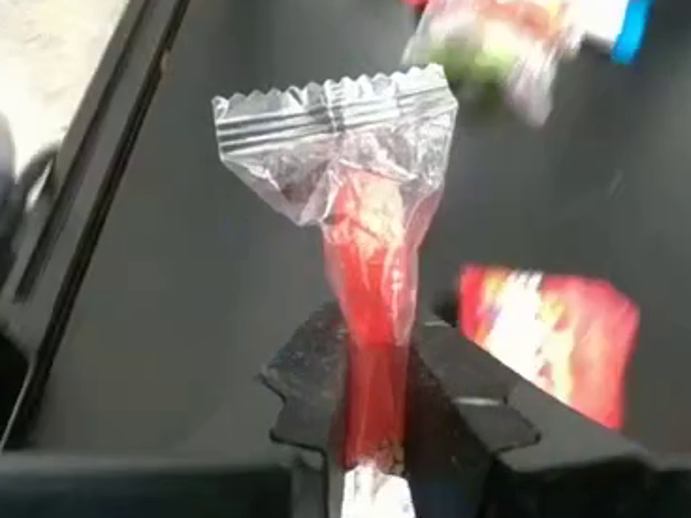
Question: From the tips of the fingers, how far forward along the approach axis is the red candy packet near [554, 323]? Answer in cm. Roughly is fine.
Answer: About 7 cm, forward only.

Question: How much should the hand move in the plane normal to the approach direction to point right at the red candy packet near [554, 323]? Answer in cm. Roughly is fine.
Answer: It's 6 cm to the right and 3 cm down.

